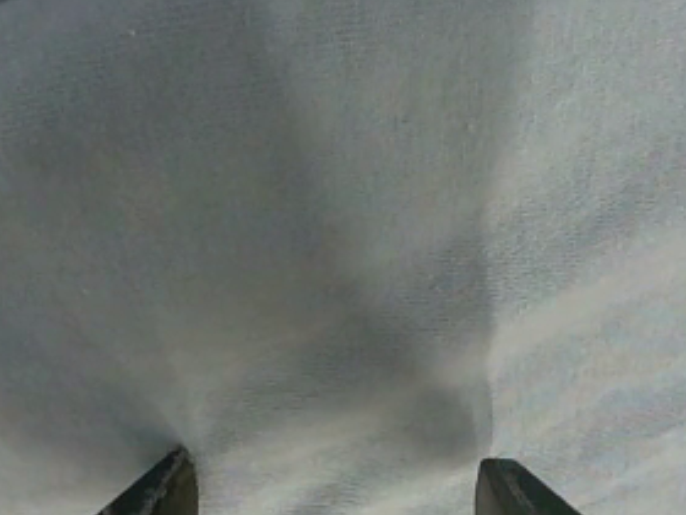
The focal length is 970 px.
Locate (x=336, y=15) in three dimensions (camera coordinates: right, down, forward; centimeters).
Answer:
(-0.1, -2.6, 10.8)

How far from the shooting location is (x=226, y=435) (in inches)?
5.72

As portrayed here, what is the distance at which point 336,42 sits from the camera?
11.0 cm

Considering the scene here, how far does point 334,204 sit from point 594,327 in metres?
0.05

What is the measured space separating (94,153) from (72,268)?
0.02m

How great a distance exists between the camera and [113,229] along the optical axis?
11.8cm

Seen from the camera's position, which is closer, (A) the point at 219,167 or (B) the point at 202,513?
(A) the point at 219,167

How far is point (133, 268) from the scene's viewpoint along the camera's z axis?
0.12m

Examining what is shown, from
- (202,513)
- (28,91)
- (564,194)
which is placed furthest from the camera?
(202,513)

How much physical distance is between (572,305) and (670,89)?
0.116 feet

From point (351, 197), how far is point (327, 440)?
0.05 meters

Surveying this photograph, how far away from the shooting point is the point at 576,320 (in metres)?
0.14

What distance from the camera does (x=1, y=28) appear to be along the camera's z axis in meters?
0.10

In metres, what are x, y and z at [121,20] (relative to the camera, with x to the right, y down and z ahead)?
(-0.023, -0.024, 0.103)

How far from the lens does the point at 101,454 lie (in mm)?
142

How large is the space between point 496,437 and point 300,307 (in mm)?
47

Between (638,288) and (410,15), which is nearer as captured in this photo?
(410,15)

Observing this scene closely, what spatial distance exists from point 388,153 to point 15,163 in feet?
0.14

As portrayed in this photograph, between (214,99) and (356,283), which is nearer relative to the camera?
(214,99)

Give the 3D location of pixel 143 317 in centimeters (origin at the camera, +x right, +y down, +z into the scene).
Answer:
(-2.6, 0.8, 12.8)

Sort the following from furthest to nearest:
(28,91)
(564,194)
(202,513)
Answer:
(202,513), (564,194), (28,91)

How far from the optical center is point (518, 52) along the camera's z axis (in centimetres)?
11.5

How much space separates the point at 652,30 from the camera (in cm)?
11.7
